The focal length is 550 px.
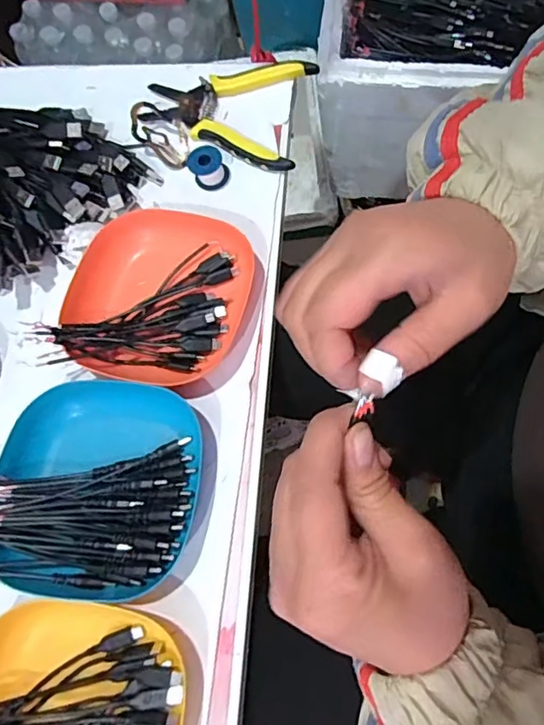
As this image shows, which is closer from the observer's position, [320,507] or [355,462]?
[320,507]

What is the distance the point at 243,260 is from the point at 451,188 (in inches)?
8.97

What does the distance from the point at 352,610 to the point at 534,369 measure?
224 millimetres

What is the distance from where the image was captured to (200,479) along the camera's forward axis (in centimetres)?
40.8

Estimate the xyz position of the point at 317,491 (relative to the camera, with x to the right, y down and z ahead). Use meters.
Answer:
(0.020, 0.046, 0.211)

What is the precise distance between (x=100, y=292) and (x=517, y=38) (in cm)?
52.4

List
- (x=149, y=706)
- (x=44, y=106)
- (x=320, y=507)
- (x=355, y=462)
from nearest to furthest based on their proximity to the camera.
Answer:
(x=320, y=507)
(x=355, y=462)
(x=149, y=706)
(x=44, y=106)

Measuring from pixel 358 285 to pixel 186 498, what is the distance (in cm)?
24.1

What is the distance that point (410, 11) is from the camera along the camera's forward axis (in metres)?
0.558

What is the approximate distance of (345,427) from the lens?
0.226m

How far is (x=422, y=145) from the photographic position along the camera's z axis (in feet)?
0.889

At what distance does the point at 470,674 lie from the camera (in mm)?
227

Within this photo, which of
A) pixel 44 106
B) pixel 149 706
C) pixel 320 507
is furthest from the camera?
pixel 44 106

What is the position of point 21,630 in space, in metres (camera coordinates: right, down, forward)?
(-0.151, 0.164, 0.395)

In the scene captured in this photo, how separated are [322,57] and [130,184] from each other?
9.31 inches

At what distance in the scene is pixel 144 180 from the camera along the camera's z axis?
49.3 centimetres

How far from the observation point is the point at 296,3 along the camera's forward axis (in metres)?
0.794

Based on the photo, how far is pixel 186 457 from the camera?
0.412m

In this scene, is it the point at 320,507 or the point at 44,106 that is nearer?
the point at 320,507

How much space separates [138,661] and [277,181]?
0.366m

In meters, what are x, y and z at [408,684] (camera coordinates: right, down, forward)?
(0.058, 0.127, 0.231)

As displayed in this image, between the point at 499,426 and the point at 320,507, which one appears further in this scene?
the point at 499,426

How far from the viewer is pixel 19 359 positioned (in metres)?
0.469
